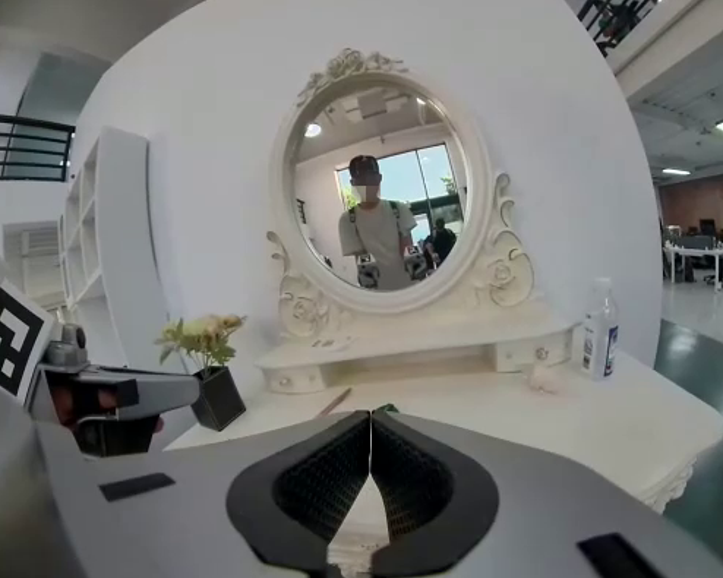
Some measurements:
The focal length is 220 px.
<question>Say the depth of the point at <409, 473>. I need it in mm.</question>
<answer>That's 66 mm.</answer>
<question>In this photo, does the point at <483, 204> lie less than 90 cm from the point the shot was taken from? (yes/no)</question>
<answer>yes</answer>
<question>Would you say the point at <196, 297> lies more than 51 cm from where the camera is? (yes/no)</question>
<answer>yes</answer>
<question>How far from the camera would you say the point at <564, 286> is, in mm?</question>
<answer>Maybe 429 mm.</answer>
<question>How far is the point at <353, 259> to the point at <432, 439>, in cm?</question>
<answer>I get 52.2 cm.</answer>
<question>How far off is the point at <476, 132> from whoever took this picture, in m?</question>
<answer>0.422 m from the camera.</answer>
